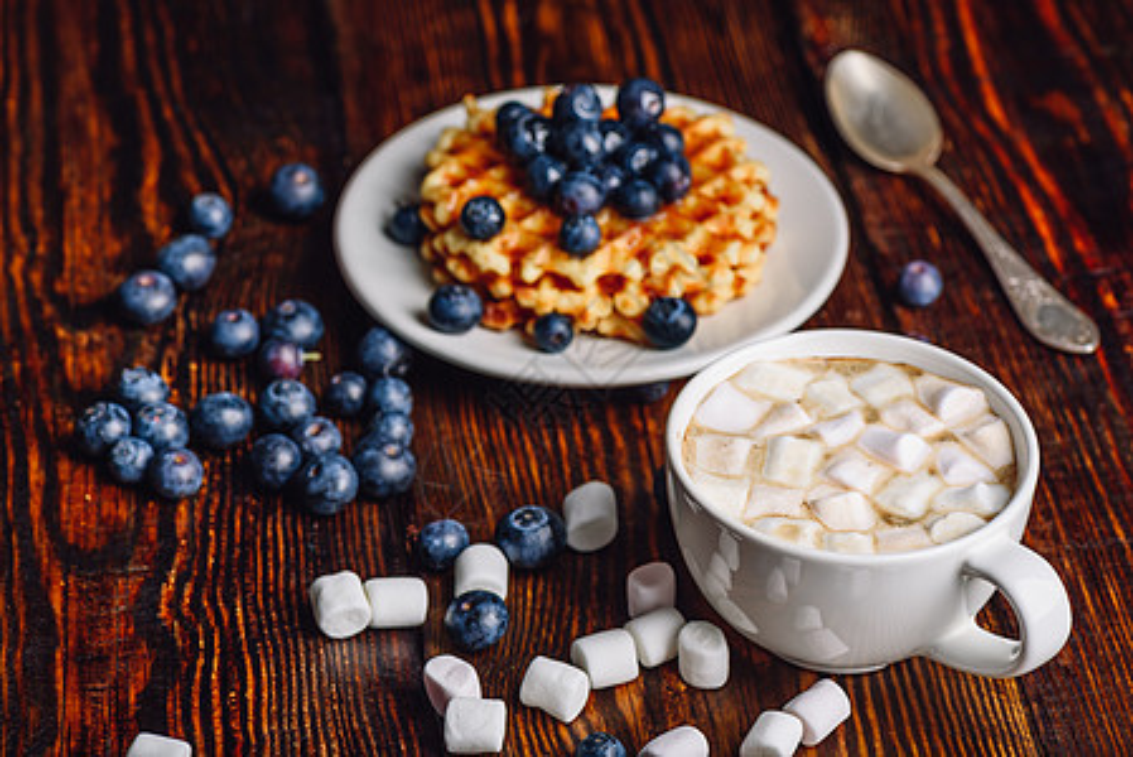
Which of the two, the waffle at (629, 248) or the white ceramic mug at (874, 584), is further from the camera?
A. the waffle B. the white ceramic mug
A. the waffle
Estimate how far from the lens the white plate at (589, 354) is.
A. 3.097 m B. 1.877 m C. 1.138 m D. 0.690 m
D. 0.690 m
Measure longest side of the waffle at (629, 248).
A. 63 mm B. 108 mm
B. 108 mm
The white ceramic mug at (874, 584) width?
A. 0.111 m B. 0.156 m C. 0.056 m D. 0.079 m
A. 0.111 m
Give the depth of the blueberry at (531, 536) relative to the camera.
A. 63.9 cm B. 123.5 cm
A. 63.9 cm
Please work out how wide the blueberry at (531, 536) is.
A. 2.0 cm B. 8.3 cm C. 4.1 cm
A. 2.0 cm
